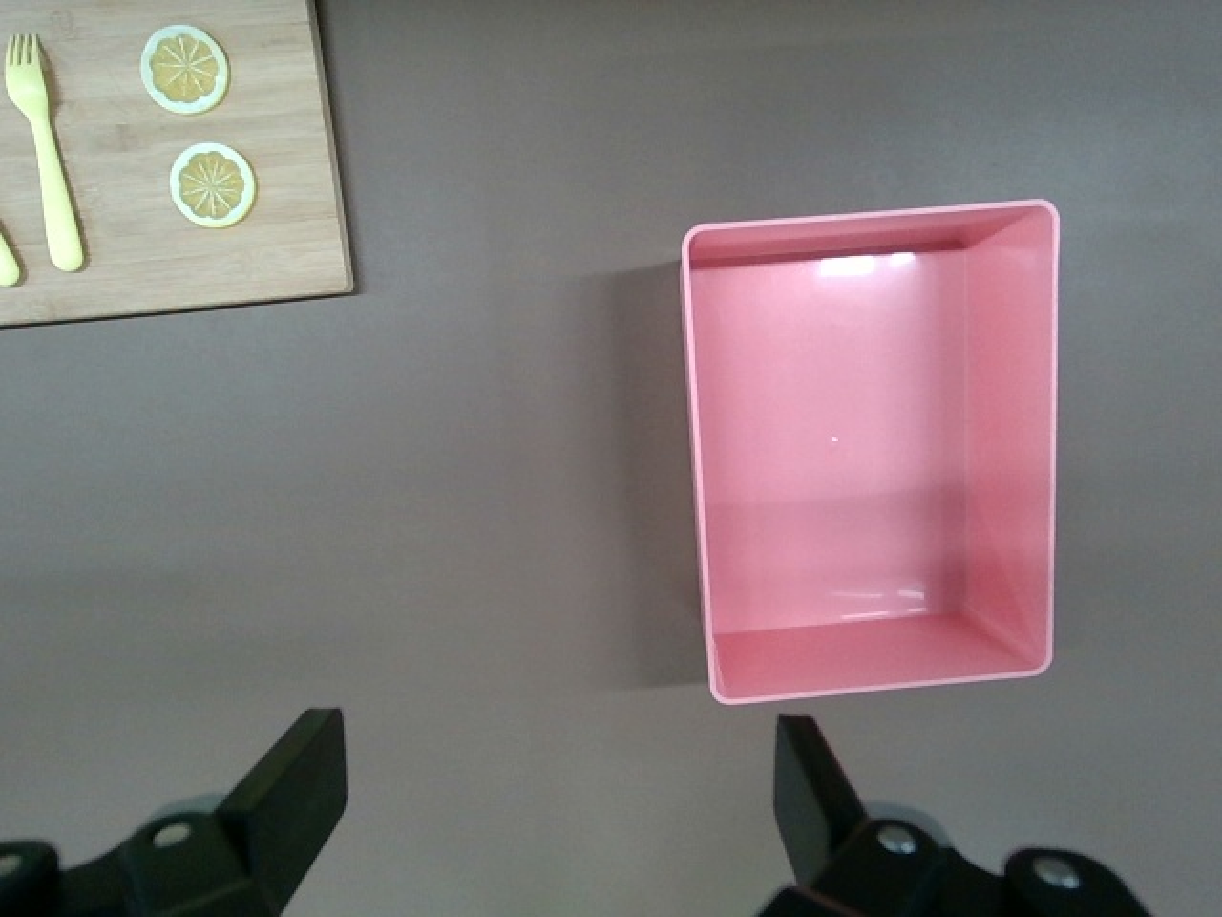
Measured across, the pink bin comes to 25 cm.
